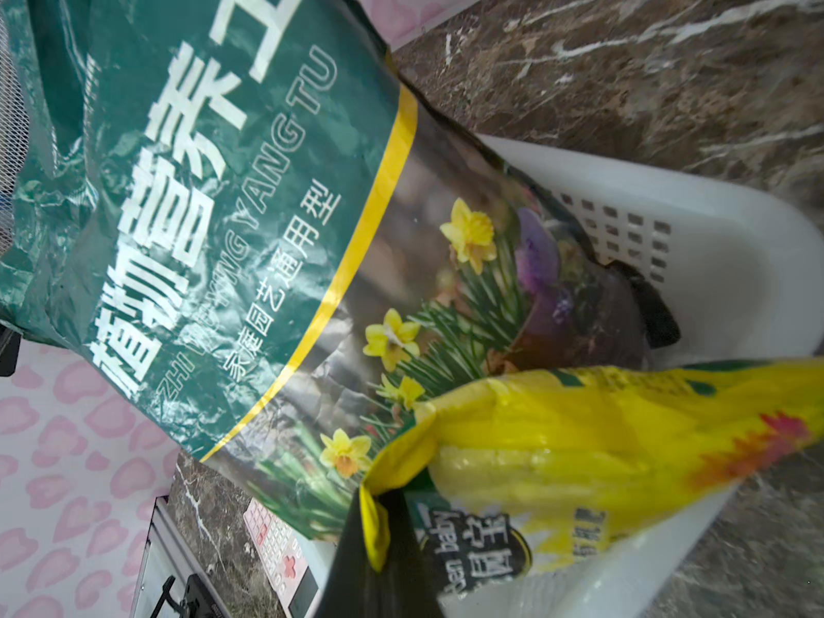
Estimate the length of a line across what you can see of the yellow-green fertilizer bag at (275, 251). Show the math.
Real size ≈ 17.2 cm
Edges: (156, 422), (397, 78)
Size in the image = √((397 - 156)² + (422 - 78)²) = 420 px
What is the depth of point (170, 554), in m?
0.57
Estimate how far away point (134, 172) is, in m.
0.13
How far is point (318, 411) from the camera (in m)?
0.15
